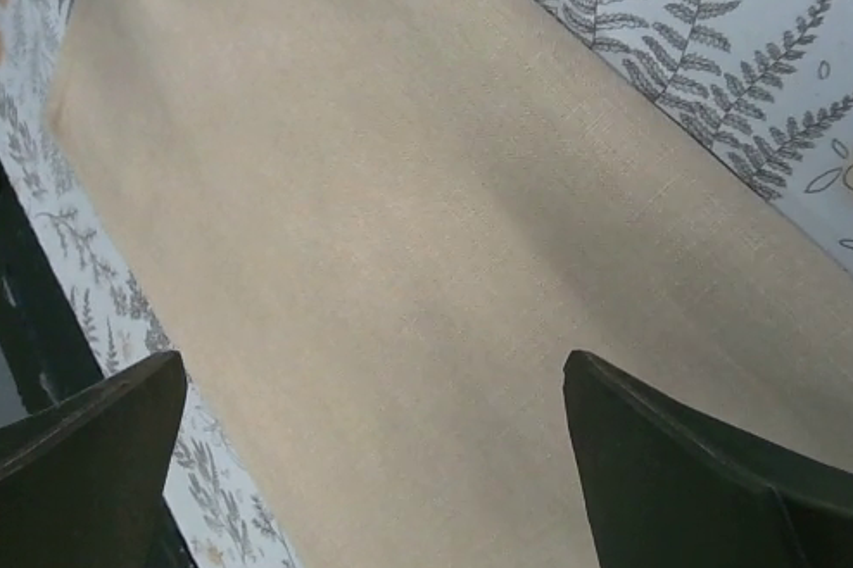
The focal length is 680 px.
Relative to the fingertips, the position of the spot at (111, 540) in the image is lower.
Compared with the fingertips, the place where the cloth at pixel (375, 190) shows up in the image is higher.
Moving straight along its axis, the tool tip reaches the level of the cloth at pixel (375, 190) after 11.1 cm.
